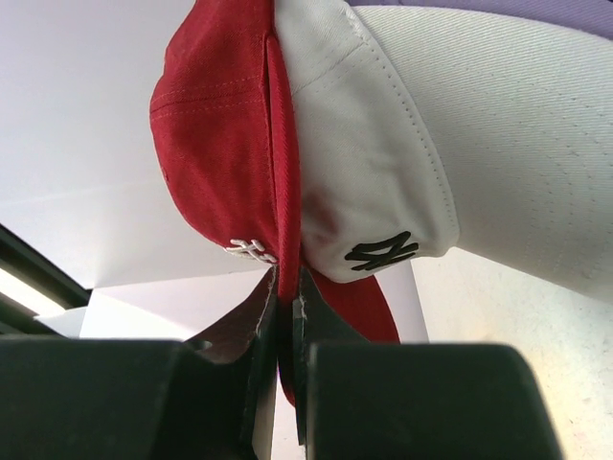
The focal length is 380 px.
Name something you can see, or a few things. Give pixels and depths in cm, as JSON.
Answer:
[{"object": "white cap", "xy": [402, 144], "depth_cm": 15.4}]

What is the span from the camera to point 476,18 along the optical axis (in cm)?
12.9

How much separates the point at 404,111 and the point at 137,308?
1.090m

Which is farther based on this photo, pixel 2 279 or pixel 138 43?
pixel 2 279

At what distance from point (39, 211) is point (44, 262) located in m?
1.957

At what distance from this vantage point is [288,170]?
12.9 centimetres

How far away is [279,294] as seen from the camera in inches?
4.51

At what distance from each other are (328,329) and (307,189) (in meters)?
0.087

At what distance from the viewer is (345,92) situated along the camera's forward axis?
0.145 metres

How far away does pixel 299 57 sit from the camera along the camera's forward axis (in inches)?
5.56

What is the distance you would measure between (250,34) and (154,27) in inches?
19.53

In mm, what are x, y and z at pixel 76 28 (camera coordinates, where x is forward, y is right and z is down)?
(530, -330, -297)

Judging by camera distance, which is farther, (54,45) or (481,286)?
(54,45)

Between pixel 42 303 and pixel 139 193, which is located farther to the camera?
pixel 42 303

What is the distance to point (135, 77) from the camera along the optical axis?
23.46 inches

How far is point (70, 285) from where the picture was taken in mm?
2631

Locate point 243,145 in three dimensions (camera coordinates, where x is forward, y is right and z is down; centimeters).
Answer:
(14.9, -2.5, -3.6)

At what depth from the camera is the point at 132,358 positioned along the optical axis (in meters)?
0.033
